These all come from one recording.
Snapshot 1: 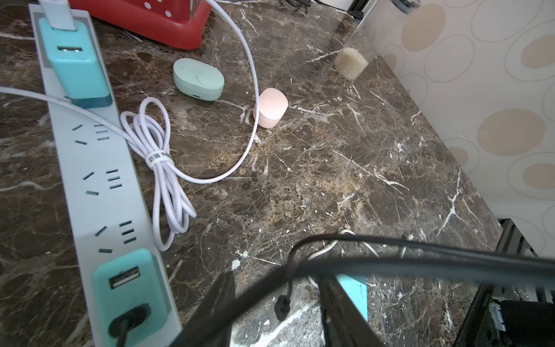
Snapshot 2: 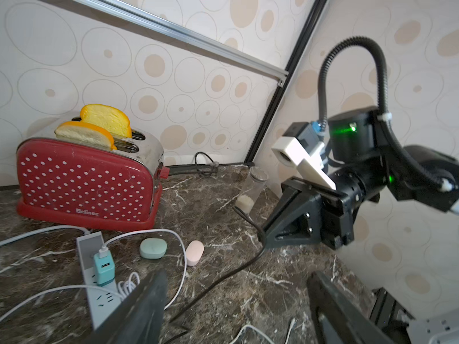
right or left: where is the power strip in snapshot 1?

left

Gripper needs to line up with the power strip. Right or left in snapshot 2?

left

